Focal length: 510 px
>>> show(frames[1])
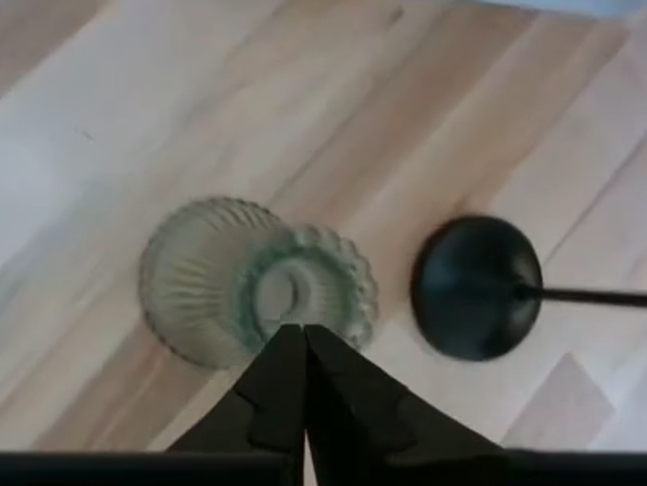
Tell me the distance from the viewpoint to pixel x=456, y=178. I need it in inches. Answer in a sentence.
Its depth is about 11 inches.
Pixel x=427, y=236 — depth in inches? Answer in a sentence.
It's roughly 11 inches from the lens.
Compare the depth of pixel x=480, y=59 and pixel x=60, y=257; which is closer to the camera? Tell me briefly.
Going with pixel x=60, y=257.
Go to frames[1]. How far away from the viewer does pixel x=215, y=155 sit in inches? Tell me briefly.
Depth: 9 inches.
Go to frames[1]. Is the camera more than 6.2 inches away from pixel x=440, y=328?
yep
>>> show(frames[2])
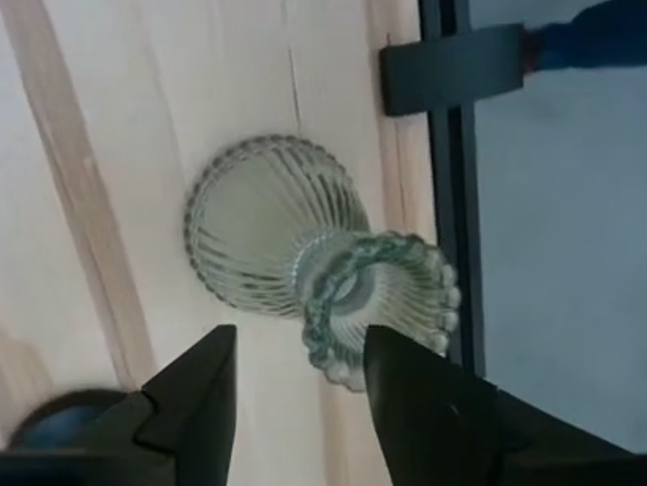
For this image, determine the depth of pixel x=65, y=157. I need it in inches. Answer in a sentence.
The depth is 7 inches.
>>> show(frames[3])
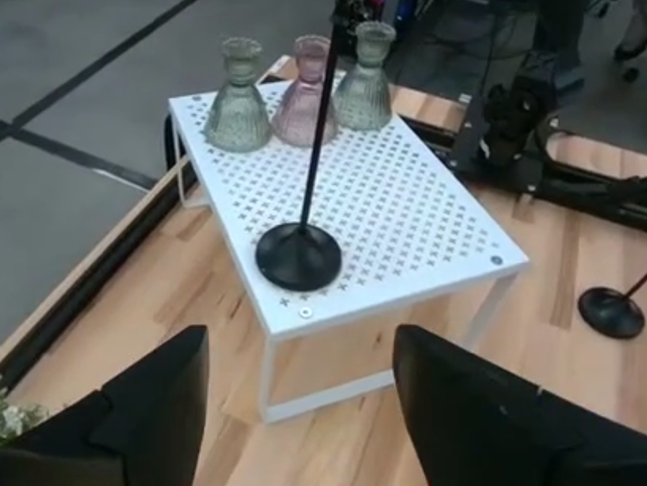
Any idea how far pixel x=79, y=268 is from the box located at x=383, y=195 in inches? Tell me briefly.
Just about 14 inches.
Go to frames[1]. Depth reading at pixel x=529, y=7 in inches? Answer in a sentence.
It's roughly 12 inches from the lens.
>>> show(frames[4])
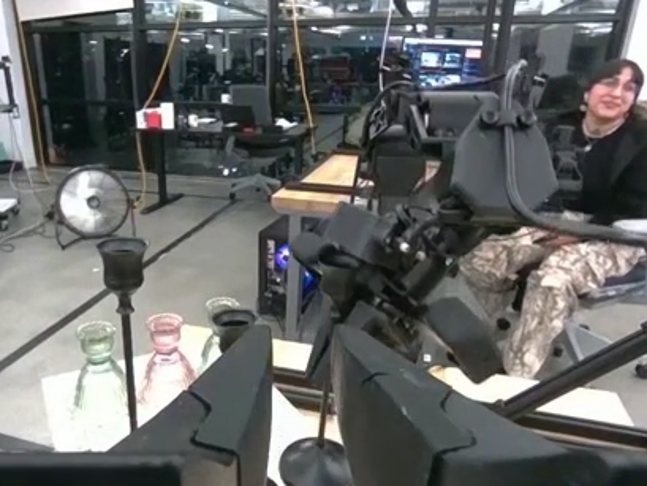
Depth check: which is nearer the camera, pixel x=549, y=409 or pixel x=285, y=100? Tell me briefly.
Pixel x=549, y=409, I think.
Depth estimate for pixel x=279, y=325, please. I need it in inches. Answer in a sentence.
Pixel x=279, y=325 sits about 105 inches away.
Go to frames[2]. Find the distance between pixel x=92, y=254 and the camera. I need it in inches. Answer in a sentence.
Pixel x=92, y=254 sits about 8 inches away.
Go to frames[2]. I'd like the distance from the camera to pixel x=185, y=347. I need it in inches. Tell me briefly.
Estimated at 8 inches.
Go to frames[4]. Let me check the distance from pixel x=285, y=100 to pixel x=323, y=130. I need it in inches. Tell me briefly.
17 inches
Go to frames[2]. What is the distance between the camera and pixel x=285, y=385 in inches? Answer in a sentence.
I'd say 9 inches.
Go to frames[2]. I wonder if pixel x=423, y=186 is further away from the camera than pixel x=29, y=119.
yep
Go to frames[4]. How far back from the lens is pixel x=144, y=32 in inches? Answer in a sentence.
It's 184 inches away.
